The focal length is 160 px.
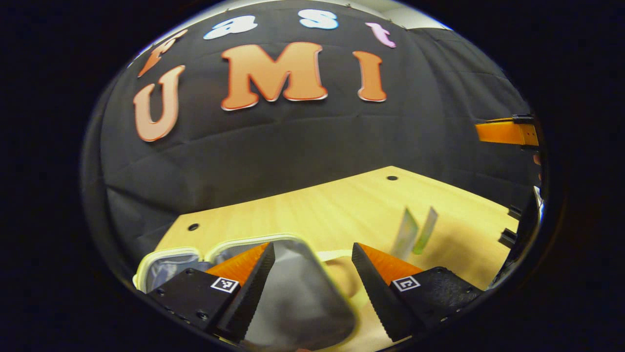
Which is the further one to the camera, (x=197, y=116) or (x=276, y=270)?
(x=197, y=116)

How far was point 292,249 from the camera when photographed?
0.303 metres

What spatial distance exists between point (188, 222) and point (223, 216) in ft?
0.554

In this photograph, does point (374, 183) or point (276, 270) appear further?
point (374, 183)

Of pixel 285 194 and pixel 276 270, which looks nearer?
pixel 276 270

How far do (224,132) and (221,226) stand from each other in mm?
378

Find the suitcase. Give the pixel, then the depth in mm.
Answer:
(293,240), 299 mm

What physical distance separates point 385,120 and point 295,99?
0.431 metres

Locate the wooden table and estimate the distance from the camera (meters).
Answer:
(352,205), 0.503 meters

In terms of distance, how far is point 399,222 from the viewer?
0.370 metres

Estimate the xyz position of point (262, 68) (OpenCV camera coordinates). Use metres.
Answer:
(-0.176, -0.450, 0.407)

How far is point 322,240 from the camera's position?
1.157ft

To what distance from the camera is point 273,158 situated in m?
0.579

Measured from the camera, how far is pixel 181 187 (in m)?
0.509

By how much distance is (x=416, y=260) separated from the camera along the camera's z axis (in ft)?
0.759

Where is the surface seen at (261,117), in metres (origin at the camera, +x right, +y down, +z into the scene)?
(-0.183, -0.253, 0.506)

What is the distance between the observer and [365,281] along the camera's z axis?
88 mm

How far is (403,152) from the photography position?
28.74 inches

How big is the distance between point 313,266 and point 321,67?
71.0 centimetres
